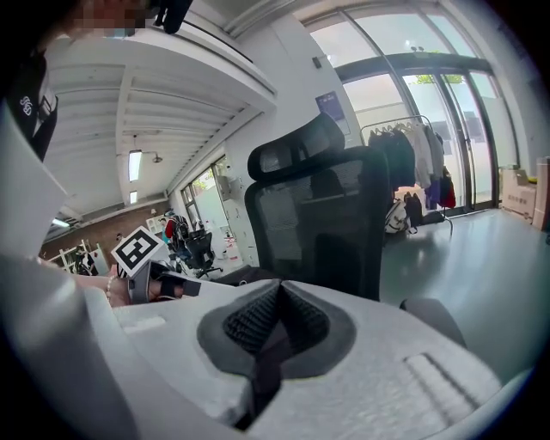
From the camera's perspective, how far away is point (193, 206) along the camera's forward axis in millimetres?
4355

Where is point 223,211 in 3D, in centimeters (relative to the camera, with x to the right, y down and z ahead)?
(-157.7, -10.2, 350.7)

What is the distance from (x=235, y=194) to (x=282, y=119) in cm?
144.6

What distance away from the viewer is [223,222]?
3629 mm

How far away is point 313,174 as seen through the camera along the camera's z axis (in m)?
0.399

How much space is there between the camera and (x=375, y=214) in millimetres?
298

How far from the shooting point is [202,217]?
13.820 feet

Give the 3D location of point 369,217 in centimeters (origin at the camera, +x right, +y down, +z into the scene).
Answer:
(24.0, 0.7, 30.8)

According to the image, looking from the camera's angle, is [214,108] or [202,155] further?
[202,155]

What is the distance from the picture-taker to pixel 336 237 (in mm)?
362

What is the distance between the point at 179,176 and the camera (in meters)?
3.704

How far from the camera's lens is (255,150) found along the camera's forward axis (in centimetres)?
48.1

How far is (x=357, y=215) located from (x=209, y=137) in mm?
3264

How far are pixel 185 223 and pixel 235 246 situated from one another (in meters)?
1.279

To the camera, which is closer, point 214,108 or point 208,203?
point 214,108

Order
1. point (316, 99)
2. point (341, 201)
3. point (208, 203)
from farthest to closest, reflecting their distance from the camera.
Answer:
point (208, 203)
point (316, 99)
point (341, 201)

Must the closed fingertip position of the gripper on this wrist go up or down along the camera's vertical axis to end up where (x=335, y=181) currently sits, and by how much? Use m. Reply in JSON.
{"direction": "up", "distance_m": 0.151}

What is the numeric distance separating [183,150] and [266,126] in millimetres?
2159

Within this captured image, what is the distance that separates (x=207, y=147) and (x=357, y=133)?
10.009 feet

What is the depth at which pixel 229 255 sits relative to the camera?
268.7cm

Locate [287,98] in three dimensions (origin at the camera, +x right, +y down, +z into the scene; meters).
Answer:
(0.131, -1.831, 1.634)

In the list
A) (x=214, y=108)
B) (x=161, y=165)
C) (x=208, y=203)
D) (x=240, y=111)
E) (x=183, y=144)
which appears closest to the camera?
(x=214, y=108)

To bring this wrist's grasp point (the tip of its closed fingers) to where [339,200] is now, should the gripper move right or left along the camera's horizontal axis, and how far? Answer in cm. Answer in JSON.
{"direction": "right", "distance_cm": 17.9}

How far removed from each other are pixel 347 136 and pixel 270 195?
163.3 centimetres

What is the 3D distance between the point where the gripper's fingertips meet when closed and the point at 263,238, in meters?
0.434

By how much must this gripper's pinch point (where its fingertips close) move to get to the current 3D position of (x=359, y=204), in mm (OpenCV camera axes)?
(226, -81, 215)
